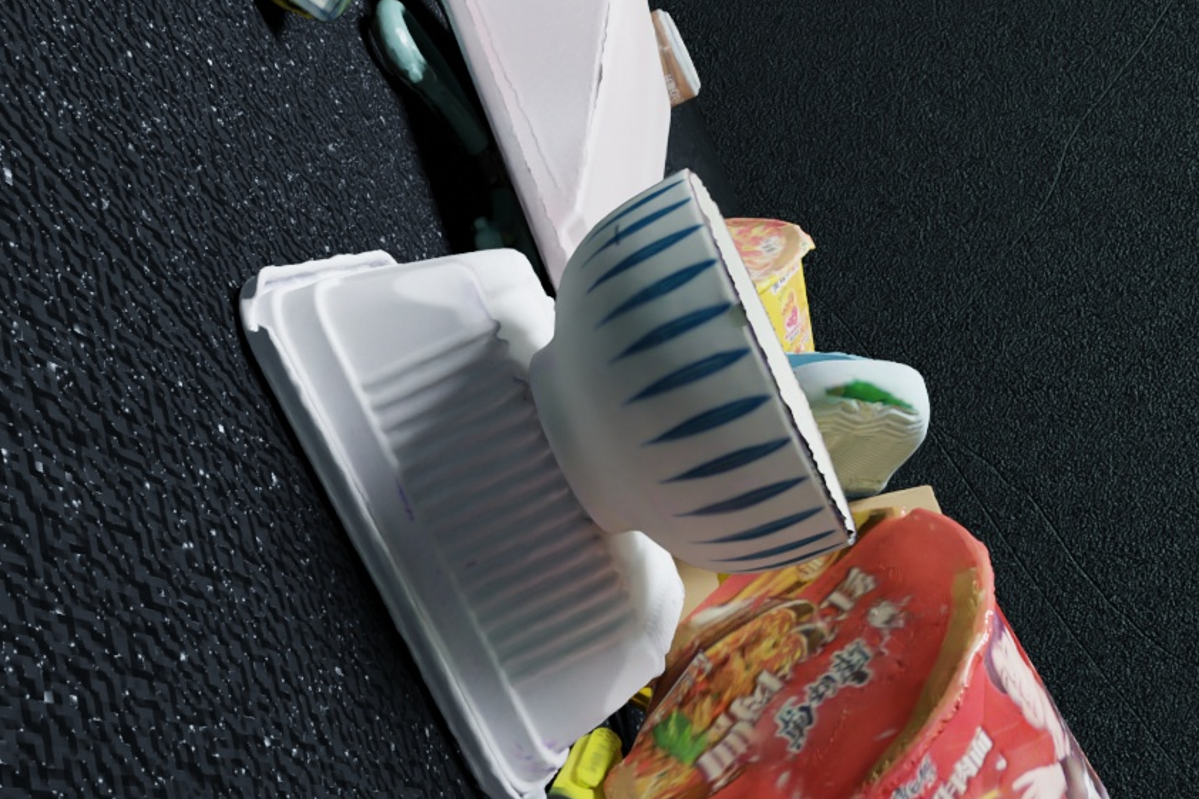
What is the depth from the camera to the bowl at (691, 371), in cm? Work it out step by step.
Edge pixels: (619, 205), (785, 565)
Actual span across the line of sight ≈ 11.4 cm
Apparent span = √((785 - 619)² + (565 - 205)²) = 396 px
Focal length ≈ 1310 px
Depth = focal length × actual span / apparent span = 1310 × 11.4 / 396 = 37.7 cm
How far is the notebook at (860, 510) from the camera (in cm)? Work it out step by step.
Edge pixels: (684, 593), (932, 487)
Actual span across the line of sight ≈ 13.5 cm
Apparent span = √((932 - 684)² + (593 - 487)²) = 270 px
Depth = focal length × actual span / apparent span = 1310 × 13.5 / 270 = 65.5 cm
